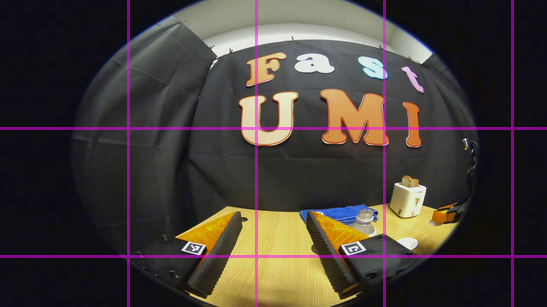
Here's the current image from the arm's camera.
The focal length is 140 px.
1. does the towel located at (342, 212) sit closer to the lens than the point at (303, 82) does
yes
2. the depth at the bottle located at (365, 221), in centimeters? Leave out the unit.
15.9
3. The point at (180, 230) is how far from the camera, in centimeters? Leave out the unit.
52.7
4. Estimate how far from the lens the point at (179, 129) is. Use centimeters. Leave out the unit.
59.4
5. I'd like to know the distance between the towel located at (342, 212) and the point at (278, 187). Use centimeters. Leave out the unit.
36.0
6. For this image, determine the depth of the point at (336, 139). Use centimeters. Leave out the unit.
62.2
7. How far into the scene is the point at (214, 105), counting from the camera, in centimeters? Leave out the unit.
74.7
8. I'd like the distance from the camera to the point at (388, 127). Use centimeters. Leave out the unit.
54.7
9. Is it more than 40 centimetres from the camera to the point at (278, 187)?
yes
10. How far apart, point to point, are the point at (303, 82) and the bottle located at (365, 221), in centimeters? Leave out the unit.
76.2
